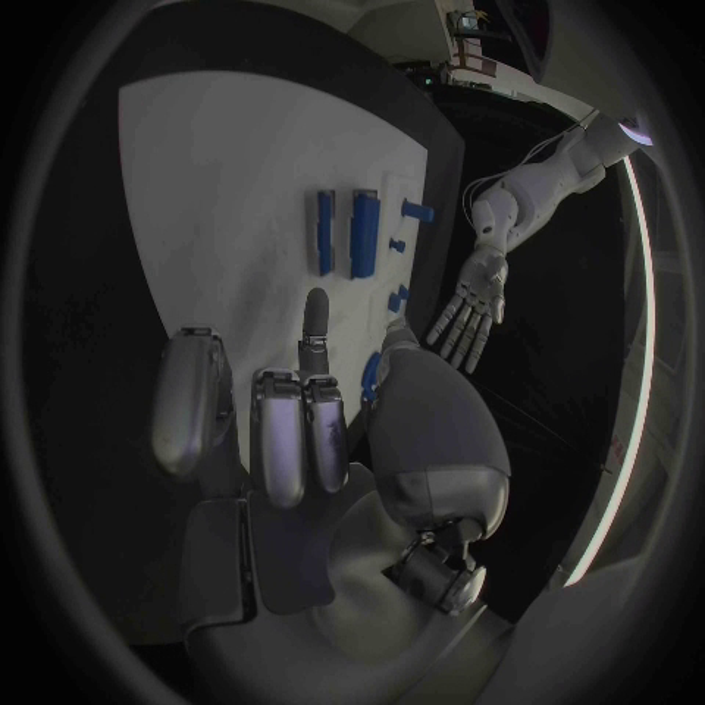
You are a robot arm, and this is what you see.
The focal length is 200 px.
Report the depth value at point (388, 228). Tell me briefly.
The depth is 0.242 m.

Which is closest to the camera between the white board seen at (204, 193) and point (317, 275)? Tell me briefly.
The white board seen at (204, 193).

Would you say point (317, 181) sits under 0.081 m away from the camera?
No.

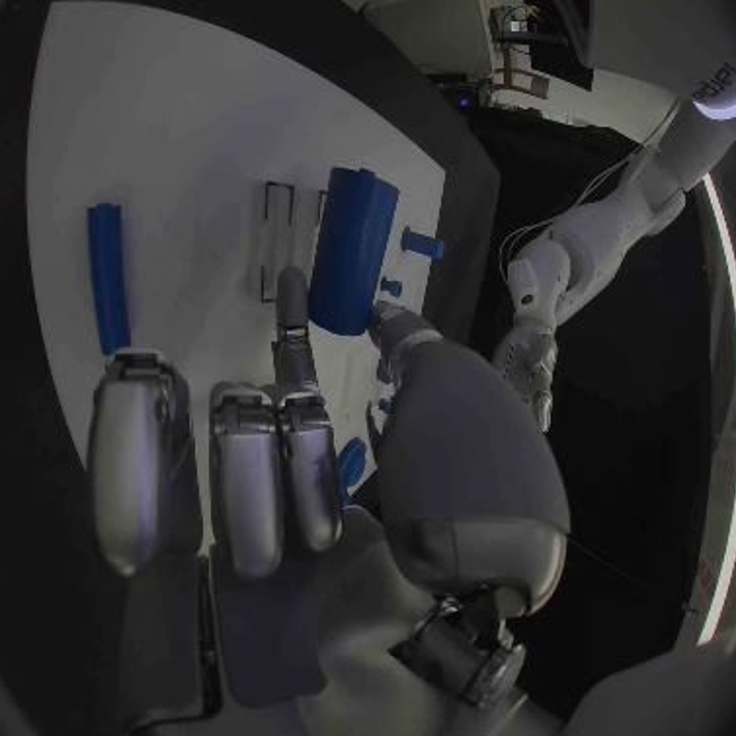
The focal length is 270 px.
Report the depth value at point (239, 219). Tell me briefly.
The depth is 0.124 m.

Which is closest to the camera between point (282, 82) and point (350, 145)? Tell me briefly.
Point (282, 82).

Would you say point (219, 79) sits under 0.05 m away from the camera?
No.

